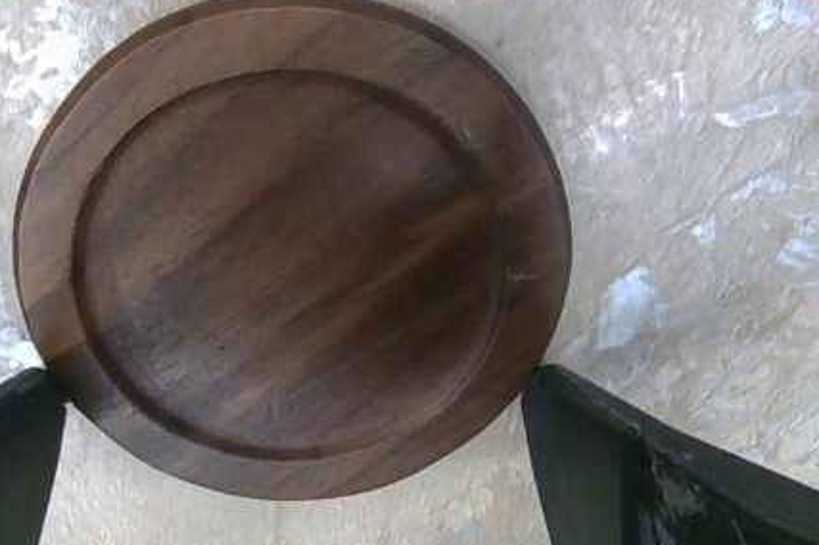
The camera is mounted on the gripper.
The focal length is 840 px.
Question: how much distance between gripper fingers and the dark brown wooden coaster located at (294, 235)
Measure in cm. A rough figure will do. Don't use digits.
Answer: three centimetres

